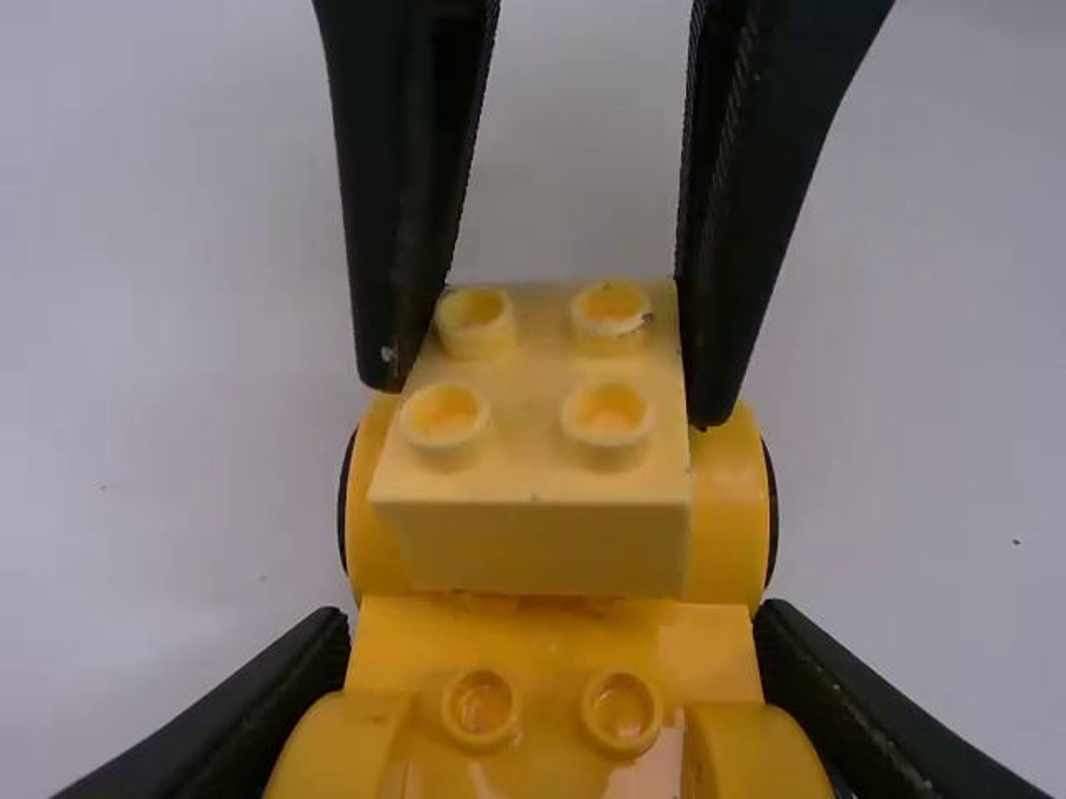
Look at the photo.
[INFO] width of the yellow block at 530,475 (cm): 3.2
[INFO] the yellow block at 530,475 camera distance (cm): 6.6
